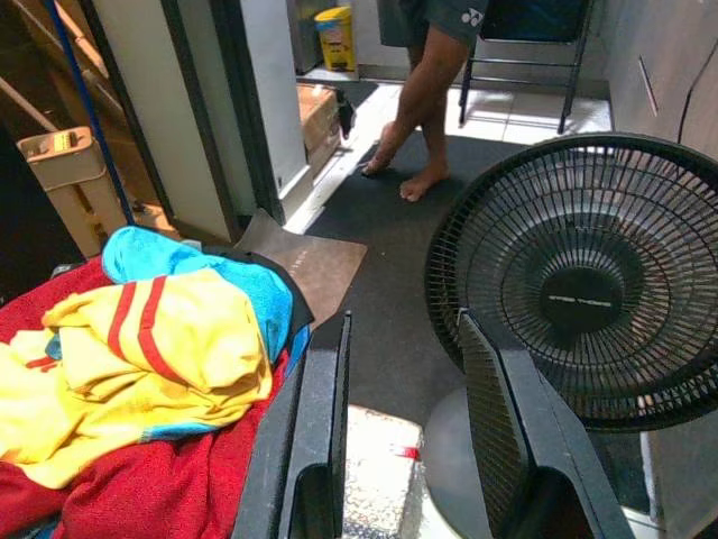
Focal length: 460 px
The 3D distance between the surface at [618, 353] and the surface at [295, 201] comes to 40 in.
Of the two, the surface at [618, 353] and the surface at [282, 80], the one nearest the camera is the surface at [618, 353].
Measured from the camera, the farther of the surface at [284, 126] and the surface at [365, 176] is the surface at [365, 176].
